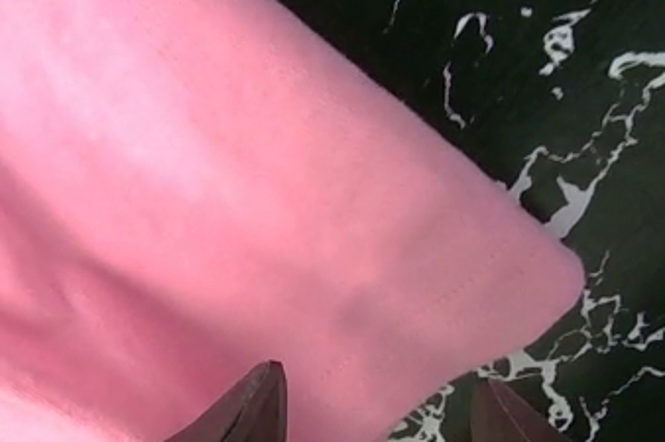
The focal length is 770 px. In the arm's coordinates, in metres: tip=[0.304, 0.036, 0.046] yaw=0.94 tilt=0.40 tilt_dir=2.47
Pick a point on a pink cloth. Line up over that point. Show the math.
Pink cloth: at (65, 181)
Where the gripper would land: (371, 324)
Offset right in the image ~ -0.063 m
Offset up in the image ~ 0.034 m
Image right, in the arm's axes = (cos(yaw), sin(yaw)) = (cos(0.94), sin(0.94)) = (0.590, 0.808)
Image up, in the arm's axes = (-sin(yaw), cos(yaw)) = (-0.808, 0.590)
Move = offset right * image right + offset up * image up = -0.063 * (0.590, 0.808) + 0.034 * (-0.808, 0.590) = (-0.065, -0.031) m
Goal = tip + move = (0.304, 0.036) + (-0.065, -0.031) = (0.239, 0.005) m
Length of the move = sqrt((-0.065)**2 + (-0.031)**2) = 0.072 m
Lined up before moving (within 0.02 m)? 0.072 >= 0.02, so no
